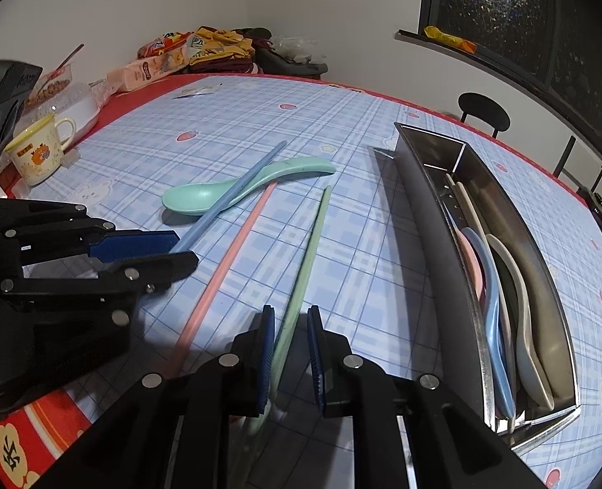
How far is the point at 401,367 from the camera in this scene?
11.7cm

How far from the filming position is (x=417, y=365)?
4.62 inches

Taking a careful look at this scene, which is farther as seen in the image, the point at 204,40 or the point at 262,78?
the point at 204,40

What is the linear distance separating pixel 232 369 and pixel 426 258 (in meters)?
0.147

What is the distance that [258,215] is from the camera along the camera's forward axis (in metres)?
0.183

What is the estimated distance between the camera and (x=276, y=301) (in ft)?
0.459

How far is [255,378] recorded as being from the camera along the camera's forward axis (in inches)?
2.92

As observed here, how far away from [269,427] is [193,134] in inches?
12.34

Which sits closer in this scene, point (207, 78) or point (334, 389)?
point (334, 389)

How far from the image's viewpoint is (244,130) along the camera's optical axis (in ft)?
0.933

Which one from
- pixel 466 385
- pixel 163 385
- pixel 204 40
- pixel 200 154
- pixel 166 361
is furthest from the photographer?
pixel 204 40

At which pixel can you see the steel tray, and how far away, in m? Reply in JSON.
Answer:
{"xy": [426, 230], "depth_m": 0.167}

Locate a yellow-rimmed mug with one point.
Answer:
(40, 151)

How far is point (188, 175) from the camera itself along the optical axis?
21.6cm

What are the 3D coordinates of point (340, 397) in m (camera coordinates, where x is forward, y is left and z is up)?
(0.067, -0.013, -0.047)

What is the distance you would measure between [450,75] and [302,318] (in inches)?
50.38

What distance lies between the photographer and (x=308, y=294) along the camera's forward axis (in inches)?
5.68

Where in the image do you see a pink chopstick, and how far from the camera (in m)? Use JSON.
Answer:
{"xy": [229, 258], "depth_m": 0.155}

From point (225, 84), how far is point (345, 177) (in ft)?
1.366

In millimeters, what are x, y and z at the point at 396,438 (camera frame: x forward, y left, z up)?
(46, -25, -48)

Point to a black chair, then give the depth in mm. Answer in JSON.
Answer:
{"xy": [484, 114], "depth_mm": 740}

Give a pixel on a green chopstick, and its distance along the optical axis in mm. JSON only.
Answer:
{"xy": [311, 246], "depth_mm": 165}
